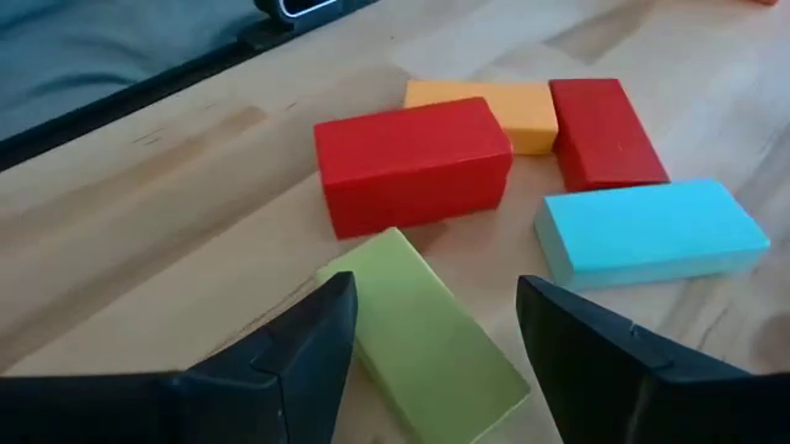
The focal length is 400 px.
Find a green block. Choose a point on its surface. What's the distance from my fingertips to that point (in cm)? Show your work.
Where the fingertips would meet: pixel (442, 291), depth ~ 10.9 cm
Green block: pixel (425, 332), depth ~ 10.0 cm
Ahead = object depth - fingertip depth = 10.0 - 10.9 = -0.9 cm
Right of the fingertips ~ -0.5 cm
Down from the fingertips ~ 0.9 cm
Total distance = sqrt(ahead**2 + right**2 + down**2) = sqrt((-0.9)**2 + (-0.5)**2 + 0.9**2) = 1.4 cm
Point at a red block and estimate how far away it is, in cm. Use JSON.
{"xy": [411, 163], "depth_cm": 11.6}
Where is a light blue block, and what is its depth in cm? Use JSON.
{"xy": [648, 232], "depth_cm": 11.3}
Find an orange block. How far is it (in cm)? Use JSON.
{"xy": [525, 114], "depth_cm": 14.6}
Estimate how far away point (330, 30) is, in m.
0.21
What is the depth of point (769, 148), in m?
0.15
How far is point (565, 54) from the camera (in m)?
0.19
